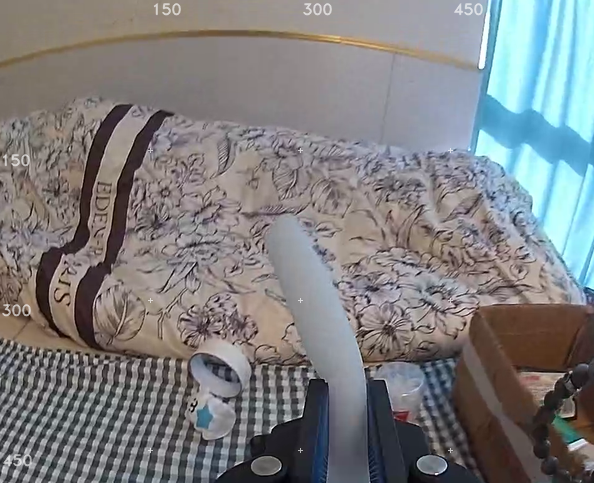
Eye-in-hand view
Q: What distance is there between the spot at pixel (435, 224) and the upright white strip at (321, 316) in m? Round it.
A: 0.63
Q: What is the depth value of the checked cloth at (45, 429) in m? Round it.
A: 0.38
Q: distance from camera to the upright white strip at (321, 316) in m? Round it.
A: 0.12
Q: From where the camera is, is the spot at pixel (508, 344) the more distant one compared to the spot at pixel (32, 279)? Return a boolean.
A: False
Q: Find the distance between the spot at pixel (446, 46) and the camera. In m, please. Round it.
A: 1.15
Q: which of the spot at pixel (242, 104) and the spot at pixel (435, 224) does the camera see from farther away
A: spot at pixel (242, 104)
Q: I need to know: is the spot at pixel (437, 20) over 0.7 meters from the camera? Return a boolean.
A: True
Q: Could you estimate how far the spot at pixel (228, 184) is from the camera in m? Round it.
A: 0.81
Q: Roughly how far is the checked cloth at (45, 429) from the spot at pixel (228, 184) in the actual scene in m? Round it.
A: 0.58
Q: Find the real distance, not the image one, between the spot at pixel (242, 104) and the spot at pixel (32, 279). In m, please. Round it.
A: 0.89
